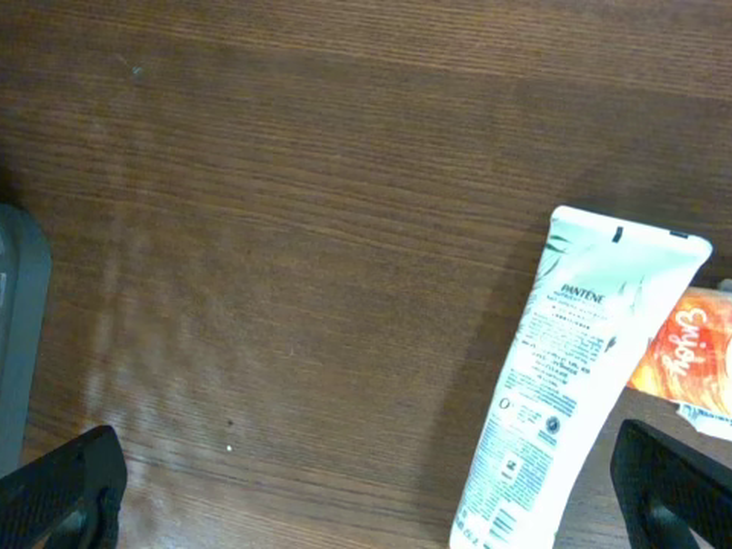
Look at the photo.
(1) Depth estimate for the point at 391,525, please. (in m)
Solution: 0.293 metres or so.
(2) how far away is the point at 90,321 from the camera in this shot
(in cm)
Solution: Looks like 32.5 centimetres.
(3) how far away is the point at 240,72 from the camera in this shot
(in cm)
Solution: I'd estimate 30.1 centimetres.
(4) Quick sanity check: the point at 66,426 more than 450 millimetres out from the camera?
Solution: No
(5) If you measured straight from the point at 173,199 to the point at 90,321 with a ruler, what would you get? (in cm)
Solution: I get 9.9 centimetres.
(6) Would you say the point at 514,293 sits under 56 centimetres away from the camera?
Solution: Yes
